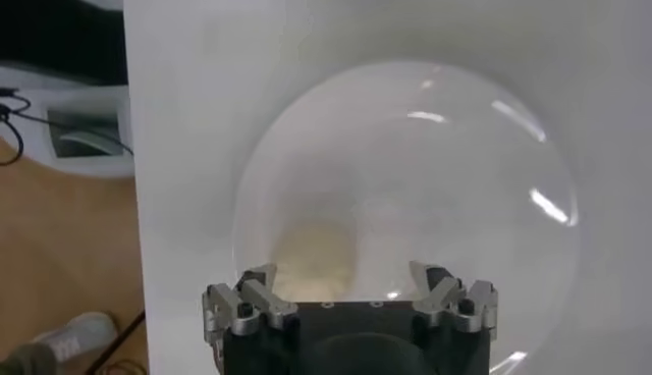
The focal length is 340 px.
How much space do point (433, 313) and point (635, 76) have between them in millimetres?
342

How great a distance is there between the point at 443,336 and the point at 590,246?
0.915 ft

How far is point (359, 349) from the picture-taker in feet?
0.43

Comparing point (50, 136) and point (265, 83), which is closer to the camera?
point (265, 83)

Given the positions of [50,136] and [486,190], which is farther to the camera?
[50,136]

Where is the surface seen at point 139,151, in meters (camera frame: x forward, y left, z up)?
(0.320, 0.182, 0.041)

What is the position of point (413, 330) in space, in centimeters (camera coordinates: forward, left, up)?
(14.5, -3.7, -5.9)

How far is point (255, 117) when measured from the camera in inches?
12.52

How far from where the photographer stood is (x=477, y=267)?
321mm

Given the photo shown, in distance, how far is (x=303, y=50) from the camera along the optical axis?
31.5 cm

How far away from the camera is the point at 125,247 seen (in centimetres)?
104.8

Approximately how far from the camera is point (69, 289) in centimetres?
105.6

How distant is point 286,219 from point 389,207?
0.10 metres

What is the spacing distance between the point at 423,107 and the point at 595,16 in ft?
0.62

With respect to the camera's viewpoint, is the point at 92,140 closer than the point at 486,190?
No

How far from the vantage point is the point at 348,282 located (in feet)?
1.05

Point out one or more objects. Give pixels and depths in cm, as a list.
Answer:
- plate (490, 182): 31.5 cm
- pale bun (318, 248): 31.8 cm

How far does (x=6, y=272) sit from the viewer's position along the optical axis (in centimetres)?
105.2
